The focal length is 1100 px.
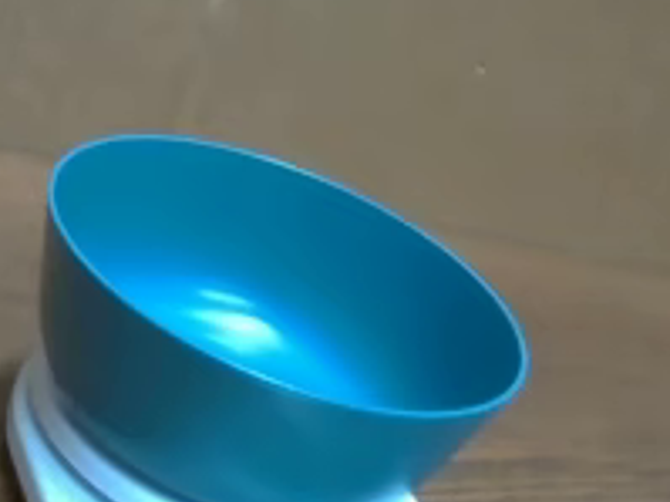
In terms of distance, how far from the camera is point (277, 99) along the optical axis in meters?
0.685

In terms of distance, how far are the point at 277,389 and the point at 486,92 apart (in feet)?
1.622

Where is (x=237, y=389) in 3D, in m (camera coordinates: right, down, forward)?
(-0.027, 0.037, 0.293)

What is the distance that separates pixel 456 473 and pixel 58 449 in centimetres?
21.5

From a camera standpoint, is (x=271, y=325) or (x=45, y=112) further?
(x=45, y=112)

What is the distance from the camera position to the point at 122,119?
644 mm

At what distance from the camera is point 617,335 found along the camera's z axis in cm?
74.0

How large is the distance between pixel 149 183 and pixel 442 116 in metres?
0.370

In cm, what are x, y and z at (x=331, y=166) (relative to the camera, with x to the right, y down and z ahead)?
(-0.5, -5.4, 72.9)

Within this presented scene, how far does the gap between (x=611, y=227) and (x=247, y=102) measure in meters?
0.327

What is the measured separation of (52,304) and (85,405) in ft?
0.109

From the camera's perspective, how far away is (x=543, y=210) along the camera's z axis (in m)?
0.829

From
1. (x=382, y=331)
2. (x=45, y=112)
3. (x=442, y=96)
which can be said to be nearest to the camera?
(x=382, y=331)

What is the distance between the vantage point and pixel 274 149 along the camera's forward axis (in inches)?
27.62

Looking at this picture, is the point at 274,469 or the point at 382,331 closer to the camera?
the point at 274,469

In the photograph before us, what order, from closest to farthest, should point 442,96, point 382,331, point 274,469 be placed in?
point 274,469, point 382,331, point 442,96

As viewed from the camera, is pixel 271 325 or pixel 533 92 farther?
pixel 533 92

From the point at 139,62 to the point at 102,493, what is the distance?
0.351 m

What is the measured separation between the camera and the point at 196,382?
29.6cm

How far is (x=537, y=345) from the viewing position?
2.209 feet

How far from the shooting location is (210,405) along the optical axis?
29.9 centimetres

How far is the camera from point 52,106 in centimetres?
61.9

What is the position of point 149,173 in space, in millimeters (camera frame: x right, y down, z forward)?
(-70, -29, 408)
